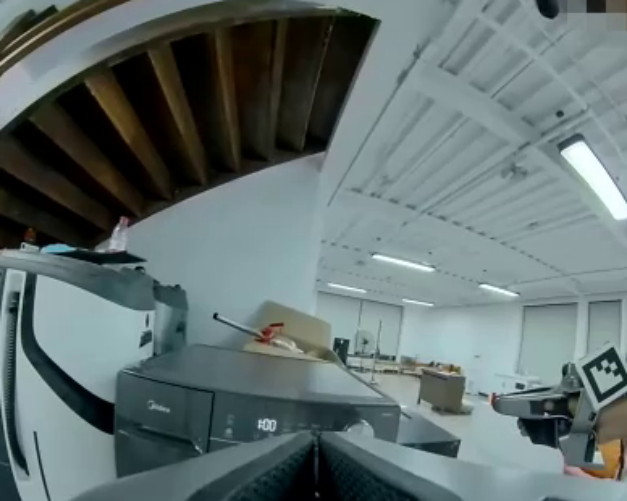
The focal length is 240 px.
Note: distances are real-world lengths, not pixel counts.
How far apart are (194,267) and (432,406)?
4518mm

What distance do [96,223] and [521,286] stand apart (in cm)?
622.1

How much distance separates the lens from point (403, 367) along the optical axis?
206.35 inches

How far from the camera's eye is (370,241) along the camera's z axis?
4016mm

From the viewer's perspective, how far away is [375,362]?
203.74 inches

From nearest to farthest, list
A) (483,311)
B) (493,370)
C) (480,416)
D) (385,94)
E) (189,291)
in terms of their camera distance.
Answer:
(385,94) → (189,291) → (480,416) → (493,370) → (483,311)

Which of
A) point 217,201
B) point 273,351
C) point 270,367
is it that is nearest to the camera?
point 270,367

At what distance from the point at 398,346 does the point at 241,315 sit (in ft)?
16.065

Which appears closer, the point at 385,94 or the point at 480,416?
the point at 385,94

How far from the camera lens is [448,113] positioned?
160.0 cm

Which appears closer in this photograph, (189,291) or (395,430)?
(395,430)

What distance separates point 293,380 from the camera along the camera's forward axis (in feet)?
1.694

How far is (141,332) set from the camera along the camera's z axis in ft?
2.161

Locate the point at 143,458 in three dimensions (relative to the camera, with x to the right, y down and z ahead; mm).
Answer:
(-329, 369, 289)

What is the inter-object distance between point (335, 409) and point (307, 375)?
0.225 m

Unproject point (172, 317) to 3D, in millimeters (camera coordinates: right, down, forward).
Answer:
(-789, 341, 1200)

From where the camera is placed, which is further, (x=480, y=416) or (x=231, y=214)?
(x=480, y=416)

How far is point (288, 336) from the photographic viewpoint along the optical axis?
62.61 inches

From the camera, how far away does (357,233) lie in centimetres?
383.5

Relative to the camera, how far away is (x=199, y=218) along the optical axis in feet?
5.849

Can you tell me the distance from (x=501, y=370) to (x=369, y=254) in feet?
12.859

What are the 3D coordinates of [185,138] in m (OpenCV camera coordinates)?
(-0.705, -0.663, 1.291)

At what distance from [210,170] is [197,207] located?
30.5cm
